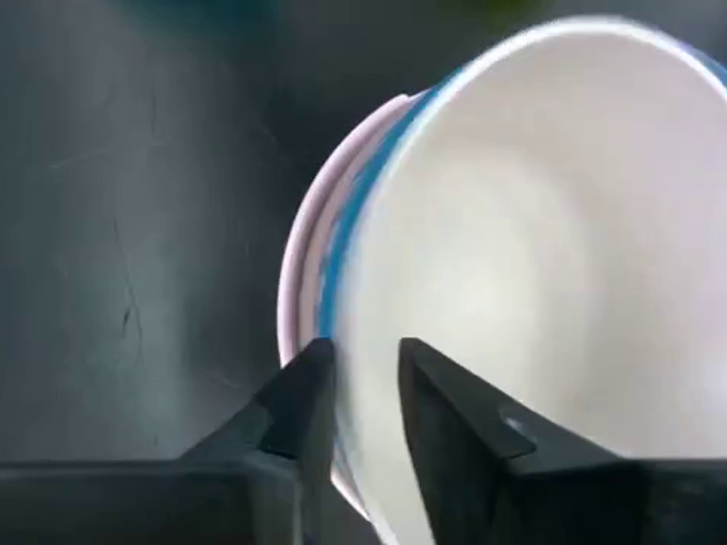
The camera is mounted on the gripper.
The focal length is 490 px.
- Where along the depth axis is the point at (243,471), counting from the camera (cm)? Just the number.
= 3.5
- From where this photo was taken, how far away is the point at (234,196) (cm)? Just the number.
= 22.5
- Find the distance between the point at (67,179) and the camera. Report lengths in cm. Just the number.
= 21.1
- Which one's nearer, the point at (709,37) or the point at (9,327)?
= point at (9,327)
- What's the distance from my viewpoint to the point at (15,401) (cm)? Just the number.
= 20.7
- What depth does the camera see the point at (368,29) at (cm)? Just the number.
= 23.7
